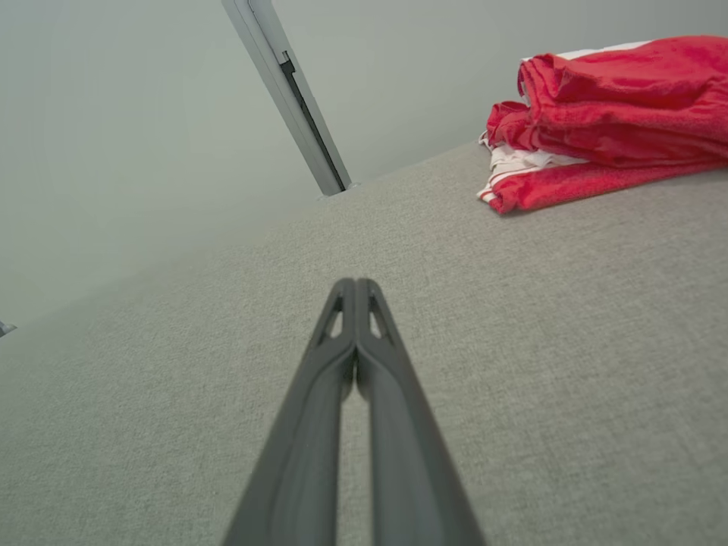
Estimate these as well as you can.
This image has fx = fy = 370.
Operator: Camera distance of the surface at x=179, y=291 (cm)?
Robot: 38.9 centimetres
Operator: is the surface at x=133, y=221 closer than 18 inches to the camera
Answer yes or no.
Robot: no
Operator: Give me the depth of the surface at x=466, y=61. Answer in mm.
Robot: 613 millimetres
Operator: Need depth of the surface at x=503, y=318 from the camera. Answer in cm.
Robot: 20.8 centimetres
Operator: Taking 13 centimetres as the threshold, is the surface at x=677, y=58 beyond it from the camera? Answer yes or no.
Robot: yes
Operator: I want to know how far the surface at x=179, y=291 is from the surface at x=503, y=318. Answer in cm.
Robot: 32.7 centimetres
